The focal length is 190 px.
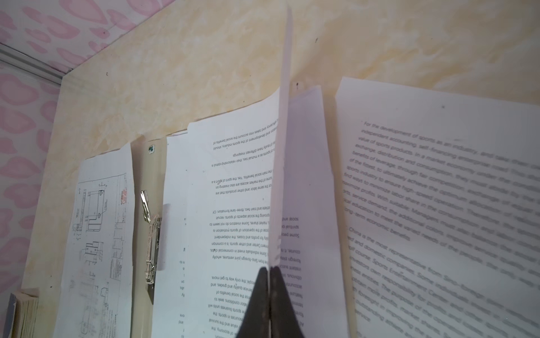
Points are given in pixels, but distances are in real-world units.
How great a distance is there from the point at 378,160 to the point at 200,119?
21.3cm

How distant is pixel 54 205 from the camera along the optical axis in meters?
0.402

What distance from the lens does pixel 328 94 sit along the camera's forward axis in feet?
0.590

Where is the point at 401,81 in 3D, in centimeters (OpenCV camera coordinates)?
(10.9, -6.8, 15.5)

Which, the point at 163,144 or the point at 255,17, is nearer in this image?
the point at 255,17

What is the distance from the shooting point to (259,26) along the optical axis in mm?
231

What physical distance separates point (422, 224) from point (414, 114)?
0.079m

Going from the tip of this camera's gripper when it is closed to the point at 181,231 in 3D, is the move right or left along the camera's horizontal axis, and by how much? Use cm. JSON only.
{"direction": "left", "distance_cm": 10.5}

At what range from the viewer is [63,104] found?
46.8cm

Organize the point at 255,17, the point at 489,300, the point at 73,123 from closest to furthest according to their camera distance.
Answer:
1. the point at 489,300
2. the point at 255,17
3. the point at 73,123

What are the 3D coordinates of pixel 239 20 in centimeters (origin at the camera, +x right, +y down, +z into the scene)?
(-3.9, -18.3, 24.8)

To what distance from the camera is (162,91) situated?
29.7 cm

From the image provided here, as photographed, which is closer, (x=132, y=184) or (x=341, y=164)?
(x=341, y=164)

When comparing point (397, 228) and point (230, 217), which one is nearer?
point (397, 228)

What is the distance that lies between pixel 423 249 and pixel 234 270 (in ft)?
0.533

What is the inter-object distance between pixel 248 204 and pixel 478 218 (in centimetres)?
17.6

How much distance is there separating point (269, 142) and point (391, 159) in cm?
10.9

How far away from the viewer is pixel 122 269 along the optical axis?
269 millimetres

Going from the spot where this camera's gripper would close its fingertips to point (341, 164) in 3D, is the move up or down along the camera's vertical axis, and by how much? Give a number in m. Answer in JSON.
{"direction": "up", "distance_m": 0.054}

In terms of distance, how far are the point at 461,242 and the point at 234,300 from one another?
0.626ft

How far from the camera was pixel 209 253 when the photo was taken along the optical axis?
0.685ft

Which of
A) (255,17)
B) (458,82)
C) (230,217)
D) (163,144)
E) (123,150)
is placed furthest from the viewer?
(123,150)

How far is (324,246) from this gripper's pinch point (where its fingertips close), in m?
0.082

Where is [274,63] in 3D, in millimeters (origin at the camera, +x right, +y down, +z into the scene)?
(7, -111, 213)

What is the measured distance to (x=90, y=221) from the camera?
328 mm

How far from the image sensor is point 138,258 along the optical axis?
0.846 feet

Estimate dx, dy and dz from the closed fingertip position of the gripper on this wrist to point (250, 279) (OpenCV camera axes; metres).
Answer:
(-0.017, 0.050, 0.090)
